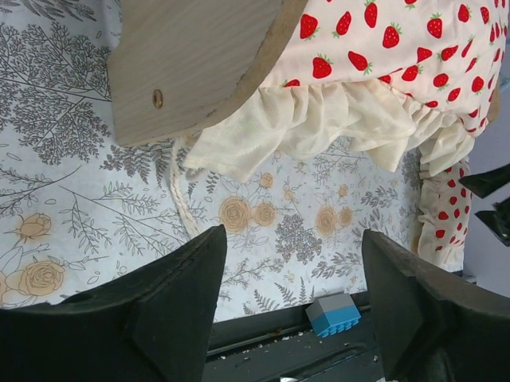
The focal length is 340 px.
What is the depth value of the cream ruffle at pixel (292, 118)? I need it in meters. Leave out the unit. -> 0.25
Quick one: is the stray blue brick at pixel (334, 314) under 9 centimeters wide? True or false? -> True
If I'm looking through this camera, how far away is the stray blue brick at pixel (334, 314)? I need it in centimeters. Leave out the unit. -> 45
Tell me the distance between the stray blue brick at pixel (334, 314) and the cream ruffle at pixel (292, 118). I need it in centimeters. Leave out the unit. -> 30
